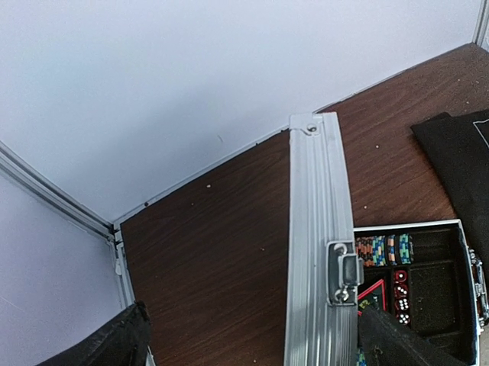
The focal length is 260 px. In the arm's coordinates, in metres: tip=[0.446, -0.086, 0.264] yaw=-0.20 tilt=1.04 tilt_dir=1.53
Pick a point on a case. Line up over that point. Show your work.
Case: at (448, 313)
Spot straight below the gripper: (305, 332)
Offset right in the picture ≈ 0.199 m
Offset up in the picture ≈ -0.008 m (as if seen from straight overhead; perspective puts the point's pixel above the landing spot)
Picture right, in the arm's axes = (cos(yaw), sin(yaw)) = (cos(-0.20), sin(-0.20)) = (0.980, -0.199)
Picture up, in the arm's axes = (-sin(yaw), cos(yaw)) = (0.199, 0.980)
Move = offset right * picture right + offset up * picture up = 0.199 * (0.980, -0.199) + (-0.008) * (0.199, 0.980) = (0.193, -0.047) m
New position = tip + move = (0.446, -0.086) + (0.193, -0.047) = (0.639, -0.133) m
Distance to move = sqrt(0.193^2 + (-0.047)^2) = 0.199 m
Lined up to begin with (within 0.02 m)? 0.199 >= 0.02, so no
